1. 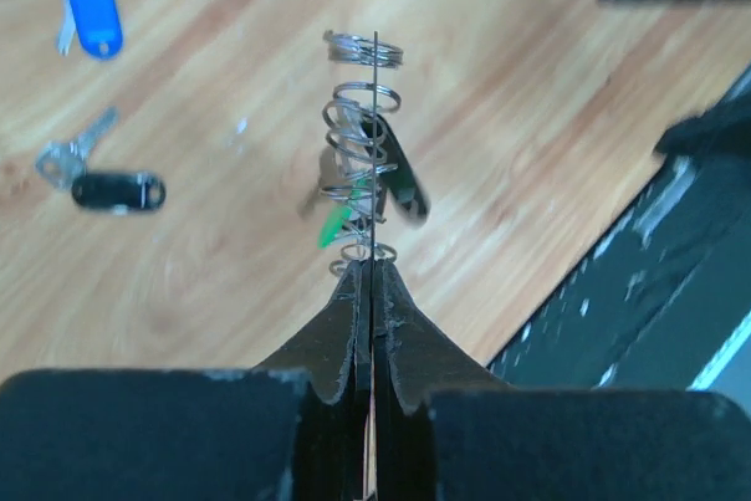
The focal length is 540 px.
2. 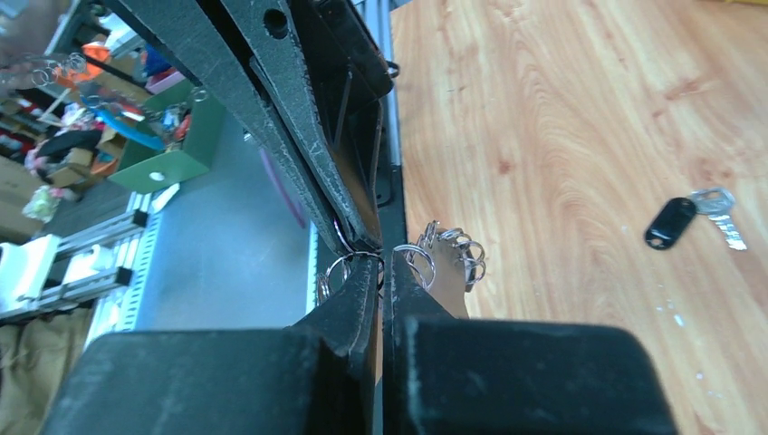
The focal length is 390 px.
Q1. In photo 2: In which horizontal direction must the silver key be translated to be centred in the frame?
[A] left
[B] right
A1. A

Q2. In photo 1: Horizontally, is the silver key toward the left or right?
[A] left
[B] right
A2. A

